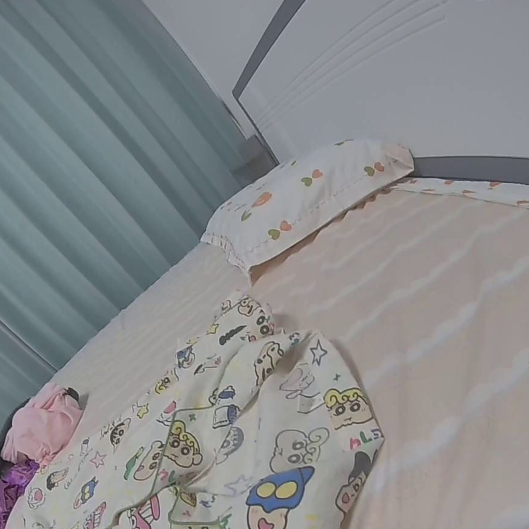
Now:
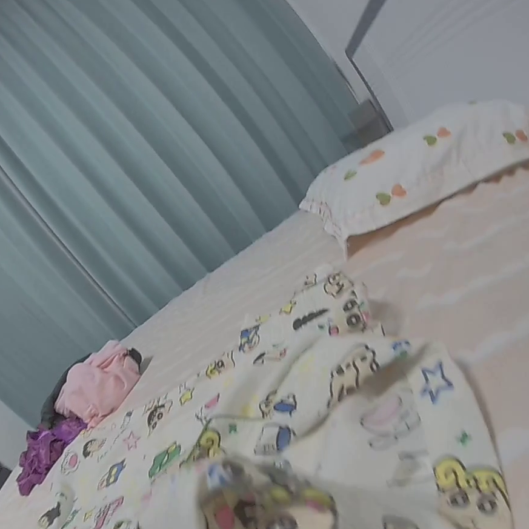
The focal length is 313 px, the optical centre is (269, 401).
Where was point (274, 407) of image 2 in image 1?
[219, 397]
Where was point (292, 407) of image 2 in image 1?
[232, 393]
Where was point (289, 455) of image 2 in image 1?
[238, 423]
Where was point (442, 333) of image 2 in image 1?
[321, 326]
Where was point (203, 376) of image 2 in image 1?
[153, 393]
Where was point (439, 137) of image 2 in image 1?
[314, 178]
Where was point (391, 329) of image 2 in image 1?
[291, 331]
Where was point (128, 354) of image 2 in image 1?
[67, 393]
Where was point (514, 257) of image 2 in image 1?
[369, 268]
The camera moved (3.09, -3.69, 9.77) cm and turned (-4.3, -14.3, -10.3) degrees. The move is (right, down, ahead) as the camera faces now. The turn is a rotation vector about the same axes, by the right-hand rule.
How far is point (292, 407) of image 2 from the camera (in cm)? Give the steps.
Same point in image 1: (232, 393)
Lens distortion: small
Without the rotation = (232, 393) rotated by (4.3, 14.3, 10.3) degrees = (314, 370)
Shift in y = 370 − 407 = -37 px
Pixels from centre = 370 − 401 = -31 px
Depth = (focal length × move down − pixels from centre × move ahead) ÷ shift = (313 × (-3.69) − (-31) × 9.77) ÷ (-37) = (-1154.97 − (-302.87)) ÷ (-37) = -852.1 ÷ (-37) = 23.0 cm
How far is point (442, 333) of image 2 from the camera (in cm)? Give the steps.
Same point in image 1: (321, 326)
Lens distortion: too large to triangulate
Estimated depth ≈ 20.7 cm
